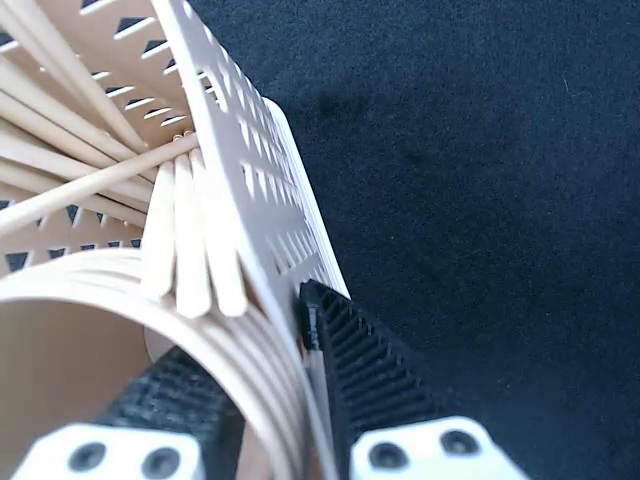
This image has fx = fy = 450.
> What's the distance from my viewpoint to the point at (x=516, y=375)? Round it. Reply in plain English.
Roughly 0.21 metres from the viewpoint.
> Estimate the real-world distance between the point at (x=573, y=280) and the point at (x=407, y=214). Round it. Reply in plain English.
Looks like 0.08 metres.
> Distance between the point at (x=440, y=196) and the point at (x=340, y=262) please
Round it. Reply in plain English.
approx 0.05 metres
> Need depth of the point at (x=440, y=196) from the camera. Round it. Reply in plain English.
Estimated at 0.21 metres.
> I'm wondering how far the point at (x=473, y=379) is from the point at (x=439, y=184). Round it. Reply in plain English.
Straight line: 0.09 metres.
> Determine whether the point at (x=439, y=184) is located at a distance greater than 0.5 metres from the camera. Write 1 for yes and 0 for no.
0
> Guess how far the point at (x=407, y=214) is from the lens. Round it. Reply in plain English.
Its depth is about 0.21 metres.
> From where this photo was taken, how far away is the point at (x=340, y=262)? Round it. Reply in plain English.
Around 0.21 metres.
